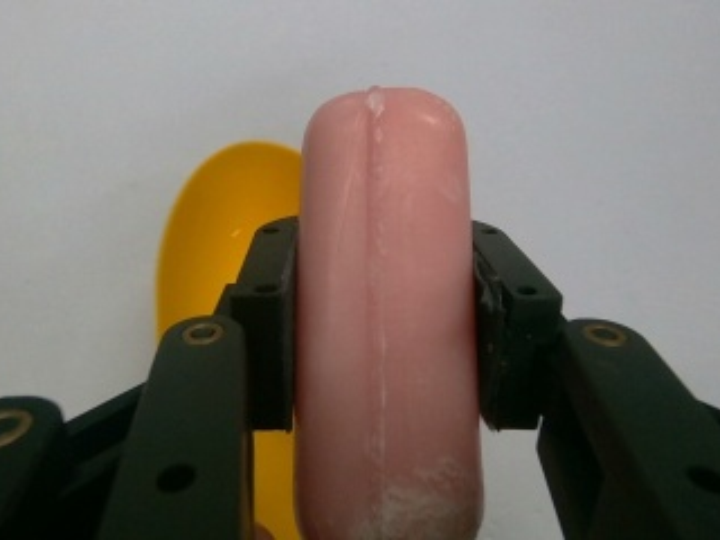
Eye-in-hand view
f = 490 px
Query: Which is further off, the point at (x=502, y=181) or the point at (x=52, y=345)?
Result: the point at (x=502, y=181)
Query: What's the camera's distance to the point at (x=507, y=415) in cm?
Result: 7.8 cm
Query: Give me the direct distance from the point at (x=570, y=79) to the point at (x=644, y=320). In cm, please.
Result: 12.2 cm
Query: So how far away from us is the point at (x=570, y=79) in this picture in cm?
Result: 24.2 cm
Query: Calculate the distance from the point at (x=52, y=345) to the point at (x=541, y=149). In cm, please.
Result: 22.2 cm
Query: Could you tell me how far apart the point at (x=507, y=415) and the point at (x=502, y=181) really are in cm?
Result: 16.0 cm
Query: How far is the point at (x=541, y=149) from where the picture was taken in cm?
Result: 22.7 cm
Query: Estimate how far from the lens the point at (x=644, y=320) is. In cm, please.
Result: 20.3 cm
